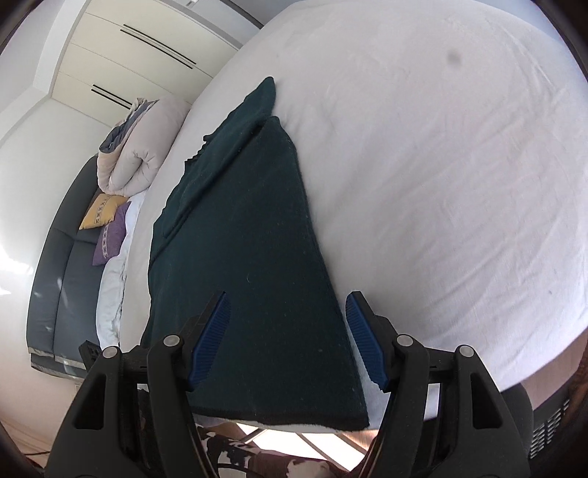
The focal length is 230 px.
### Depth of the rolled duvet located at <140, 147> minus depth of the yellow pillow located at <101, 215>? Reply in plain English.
About -24.8 centimetres.

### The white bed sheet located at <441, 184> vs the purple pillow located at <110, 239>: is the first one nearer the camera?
yes

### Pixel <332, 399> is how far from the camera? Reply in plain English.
About 11.2 centimetres from the camera.

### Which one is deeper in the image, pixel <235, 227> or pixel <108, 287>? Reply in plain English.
That would be pixel <108, 287>.

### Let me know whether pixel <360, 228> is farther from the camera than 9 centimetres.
yes

